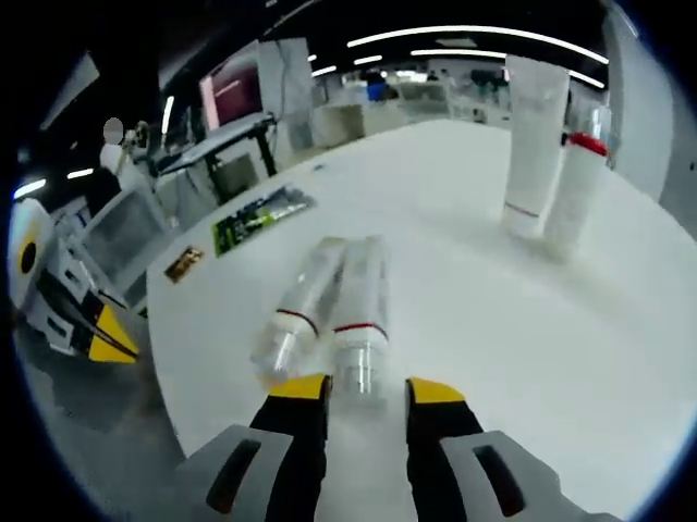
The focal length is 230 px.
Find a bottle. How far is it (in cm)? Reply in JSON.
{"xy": [359, 320], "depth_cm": 13.0}
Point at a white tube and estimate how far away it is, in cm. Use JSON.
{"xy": [538, 144], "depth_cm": 12.9}
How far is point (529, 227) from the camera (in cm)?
18.6
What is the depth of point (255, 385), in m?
0.134
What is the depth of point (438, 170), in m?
0.350
